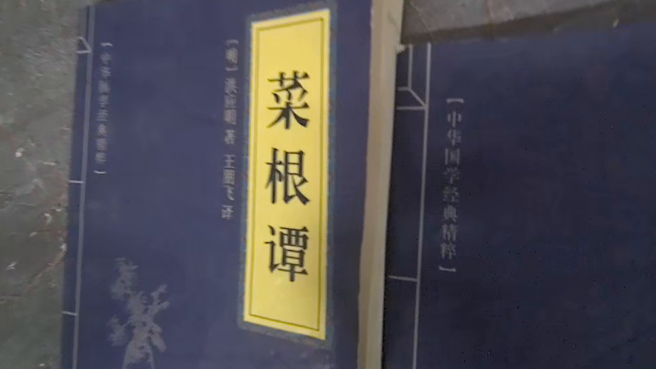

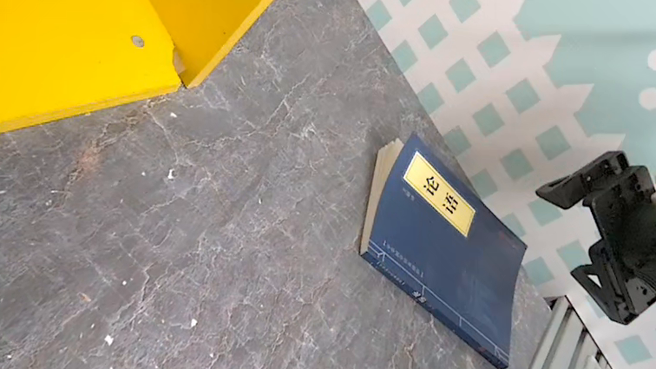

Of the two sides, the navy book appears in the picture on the right.
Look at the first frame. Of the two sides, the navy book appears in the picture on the left.
